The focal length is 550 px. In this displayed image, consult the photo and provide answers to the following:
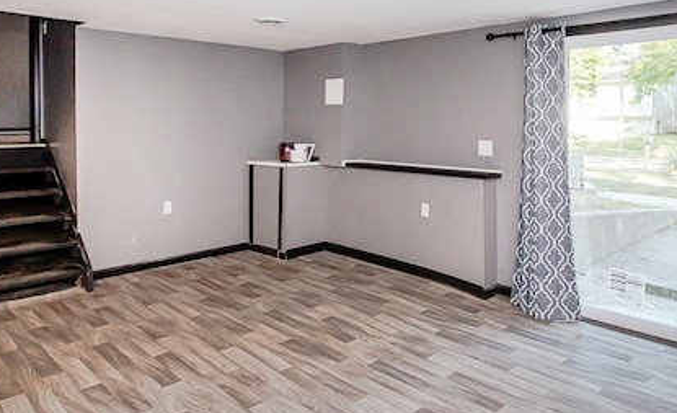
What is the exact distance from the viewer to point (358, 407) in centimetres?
281

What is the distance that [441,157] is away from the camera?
4785 millimetres

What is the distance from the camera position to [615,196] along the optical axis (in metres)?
3.85

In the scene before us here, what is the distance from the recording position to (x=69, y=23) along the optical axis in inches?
175

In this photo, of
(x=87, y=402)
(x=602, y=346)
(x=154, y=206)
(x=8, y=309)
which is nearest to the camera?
(x=87, y=402)

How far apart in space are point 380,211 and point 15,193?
3.18 meters

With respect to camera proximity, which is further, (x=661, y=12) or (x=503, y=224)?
(x=503, y=224)

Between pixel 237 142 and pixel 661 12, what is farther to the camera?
pixel 237 142

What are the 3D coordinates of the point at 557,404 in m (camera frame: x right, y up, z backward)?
(1.10, -0.98, -2.81)

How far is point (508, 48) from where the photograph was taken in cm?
414

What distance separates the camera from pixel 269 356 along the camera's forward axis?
3.37 metres

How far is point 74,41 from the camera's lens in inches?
177

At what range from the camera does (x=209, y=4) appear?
3.53 m

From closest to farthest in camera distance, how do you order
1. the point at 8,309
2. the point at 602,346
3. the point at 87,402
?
1. the point at 87,402
2. the point at 602,346
3. the point at 8,309

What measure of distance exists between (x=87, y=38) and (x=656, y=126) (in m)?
4.41

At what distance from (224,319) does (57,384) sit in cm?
117

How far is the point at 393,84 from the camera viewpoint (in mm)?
5106

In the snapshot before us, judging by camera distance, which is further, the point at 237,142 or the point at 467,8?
the point at 237,142

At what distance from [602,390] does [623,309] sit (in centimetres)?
110

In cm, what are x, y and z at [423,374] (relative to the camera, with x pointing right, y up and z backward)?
(48, -93, -314)

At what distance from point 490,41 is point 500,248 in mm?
1657

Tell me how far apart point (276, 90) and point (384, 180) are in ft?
5.58

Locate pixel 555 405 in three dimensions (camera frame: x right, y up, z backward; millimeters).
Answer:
(1082, -984, -2790)
